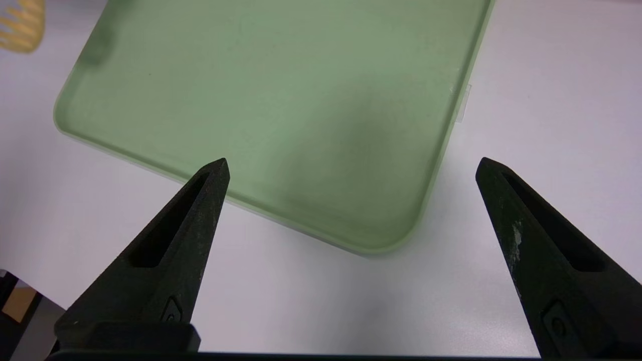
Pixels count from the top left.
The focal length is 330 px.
range to pixel <514, 236>: 9.0 cm
camera range gap pixel <270, 44> over pixel <450, 59>: 4.9 cm
camera range to pixel <570, 181>: 20.2 cm
nearer of pixel <247, 51> and pixel <476, 80>: pixel <476, 80>
point-to-point distance pixel <342, 341>–pixel <514, 236>: 16.0 cm
pixel <342, 341> depth: 21.6 cm
